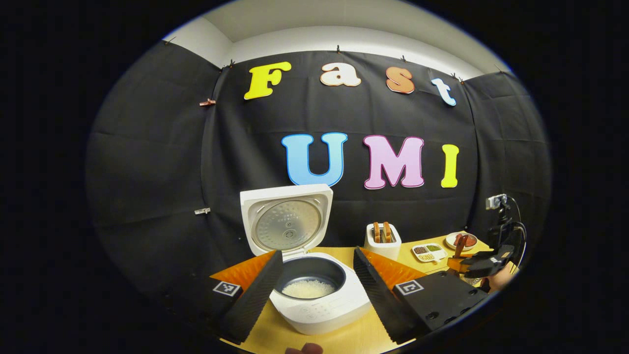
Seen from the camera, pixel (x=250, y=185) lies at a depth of 30.8 inches.
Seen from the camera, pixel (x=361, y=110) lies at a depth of 28.5 inches.
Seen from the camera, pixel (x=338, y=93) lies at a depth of 28.5 inches.
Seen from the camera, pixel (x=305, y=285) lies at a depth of 15.7 inches.
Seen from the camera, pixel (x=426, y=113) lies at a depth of 26.5 inches.
